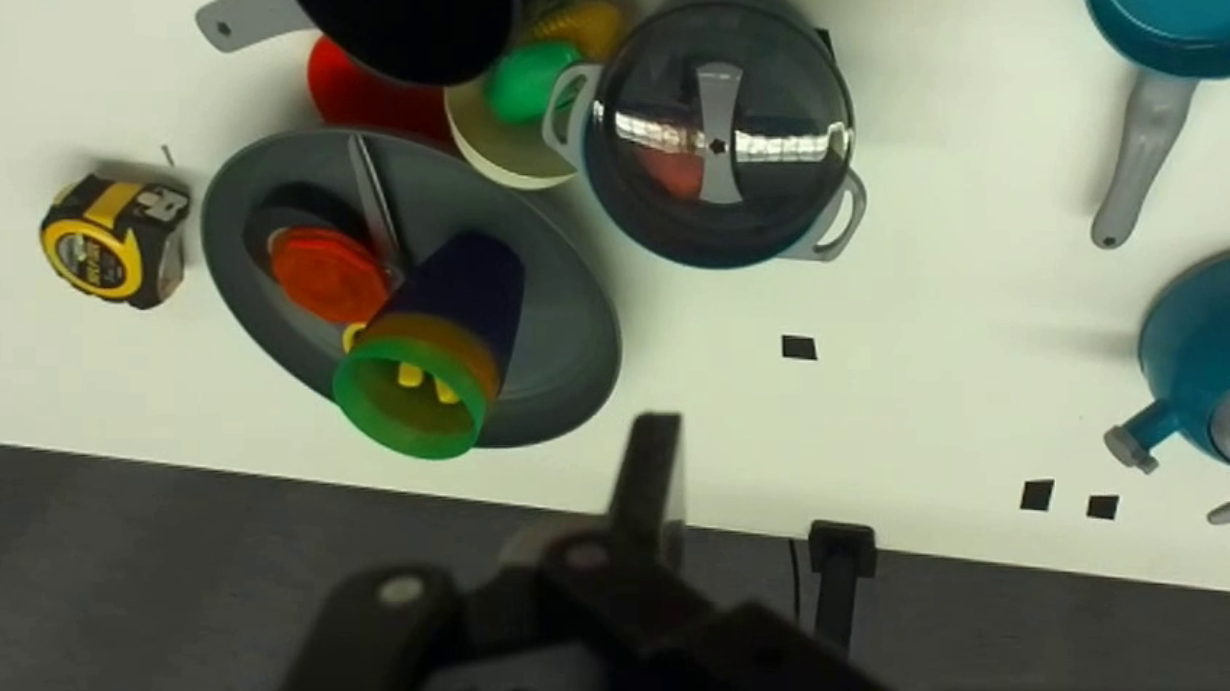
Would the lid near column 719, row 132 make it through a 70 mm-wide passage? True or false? false
